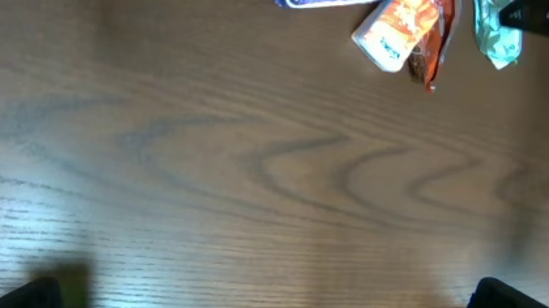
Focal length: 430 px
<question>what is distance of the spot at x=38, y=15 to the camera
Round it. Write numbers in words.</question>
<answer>Thirty-one centimetres.</answer>
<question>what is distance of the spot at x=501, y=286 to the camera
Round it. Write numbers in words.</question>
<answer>Nine centimetres.</answer>
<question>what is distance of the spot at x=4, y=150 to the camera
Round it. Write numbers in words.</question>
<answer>Thirty-one centimetres.</answer>
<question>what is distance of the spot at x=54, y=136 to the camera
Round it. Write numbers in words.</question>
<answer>Thirty-two centimetres.</answer>
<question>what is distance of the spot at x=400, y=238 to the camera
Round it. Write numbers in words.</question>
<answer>Forty-nine centimetres.</answer>
